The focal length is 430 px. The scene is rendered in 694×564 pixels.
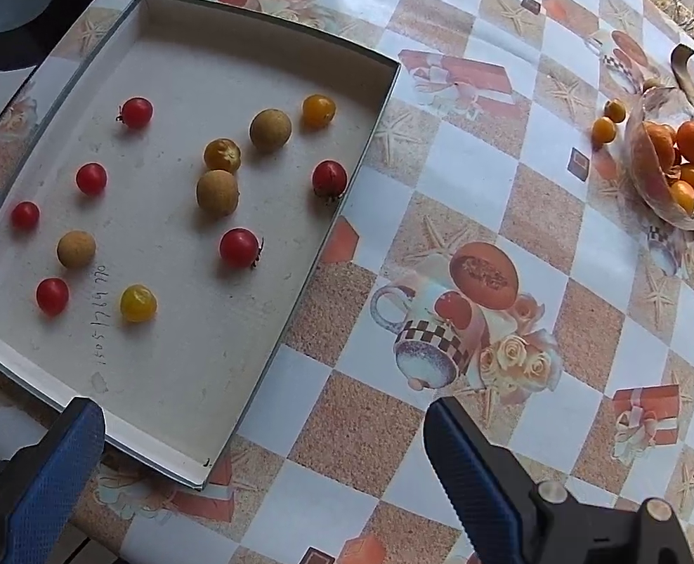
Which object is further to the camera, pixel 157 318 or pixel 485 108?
pixel 485 108

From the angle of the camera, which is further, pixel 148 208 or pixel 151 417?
pixel 148 208

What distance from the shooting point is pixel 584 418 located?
273 mm

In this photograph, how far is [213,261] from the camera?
25.4cm

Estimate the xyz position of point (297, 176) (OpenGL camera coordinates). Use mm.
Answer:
(-31, 68, -271)

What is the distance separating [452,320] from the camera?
0.271 meters

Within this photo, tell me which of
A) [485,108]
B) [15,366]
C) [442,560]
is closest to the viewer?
[15,366]

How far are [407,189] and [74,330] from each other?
23.7cm

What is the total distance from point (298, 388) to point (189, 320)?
0.077 metres

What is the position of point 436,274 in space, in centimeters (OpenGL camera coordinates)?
(5.8, 0.5, -27.5)

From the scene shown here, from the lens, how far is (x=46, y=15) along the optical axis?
19.48 inches

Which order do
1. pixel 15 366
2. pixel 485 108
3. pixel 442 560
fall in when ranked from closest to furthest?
1. pixel 15 366
2. pixel 442 560
3. pixel 485 108

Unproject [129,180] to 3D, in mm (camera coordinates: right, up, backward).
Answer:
(-142, 69, -255)

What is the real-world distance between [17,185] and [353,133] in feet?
0.771

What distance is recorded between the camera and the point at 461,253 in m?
0.280

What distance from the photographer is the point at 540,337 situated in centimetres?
27.8

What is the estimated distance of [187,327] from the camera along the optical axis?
245 mm

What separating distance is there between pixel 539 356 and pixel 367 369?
0.122 meters

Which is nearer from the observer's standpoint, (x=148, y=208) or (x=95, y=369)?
(x=95, y=369)

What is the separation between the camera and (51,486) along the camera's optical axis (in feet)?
0.227

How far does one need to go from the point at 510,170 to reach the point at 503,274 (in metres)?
0.079

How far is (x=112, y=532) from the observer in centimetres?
21.4

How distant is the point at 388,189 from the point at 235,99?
0.123m
